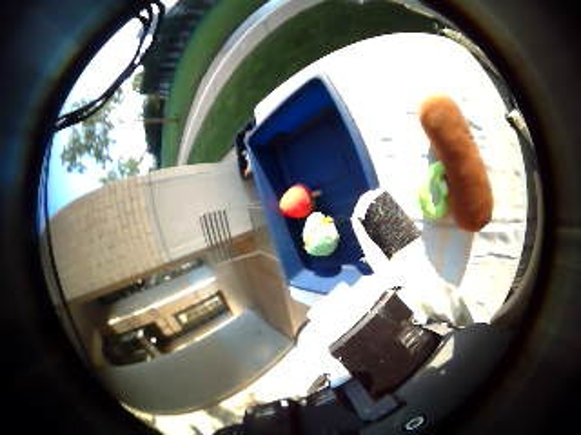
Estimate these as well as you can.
> Estimate depth: point (240, 174). Give it in inches.
Relative to the camera, point (240, 174) sits at a depth of 56.8 inches.
> From the camera's point of view, is point (325, 169) or point (246, 131) farther away?
Ranking point (246, 131) and point (325, 169) by depth, the farther comes out as point (246, 131).
> So which is further, point (336, 211) or point (167, 187)?
Of the two, point (336, 211) and point (167, 187), the farther is point (167, 187).
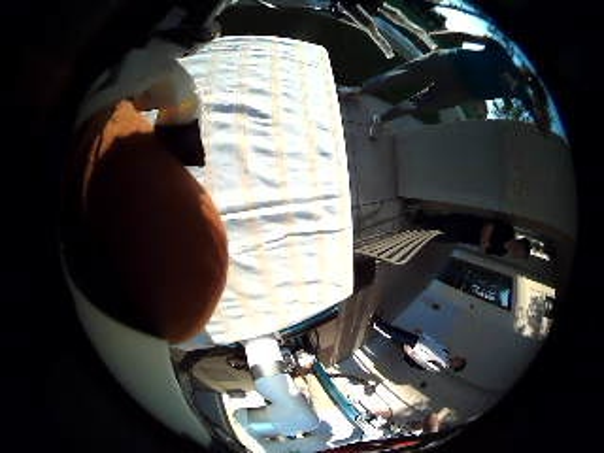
> Estimate depth: point (393, 102). Give it in inches.
Relative to the camera, point (393, 102) sits at a depth of 57.1 inches.
> From the camera's point of view, is point (310, 121) or point (391, 99) farther away?
Ranking point (391, 99) and point (310, 121) by depth, the farther comes out as point (391, 99).
> So which is further, point (389, 304) or point (402, 172)?
Of the two, point (389, 304) and point (402, 172), the farther is point (389, 304).
